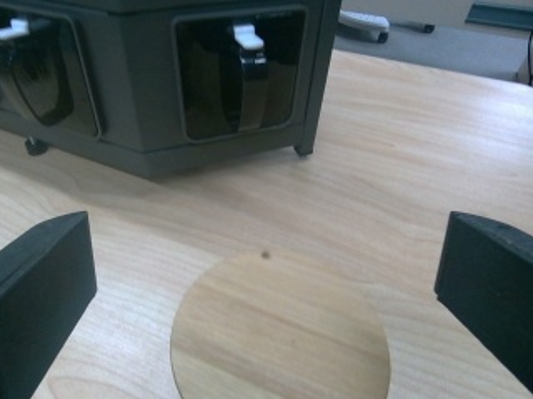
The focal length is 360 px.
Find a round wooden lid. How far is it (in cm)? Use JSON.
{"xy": [278, 334], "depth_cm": 10.9}
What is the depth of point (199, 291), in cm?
11.9
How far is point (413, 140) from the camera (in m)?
0.317
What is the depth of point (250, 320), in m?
0.112
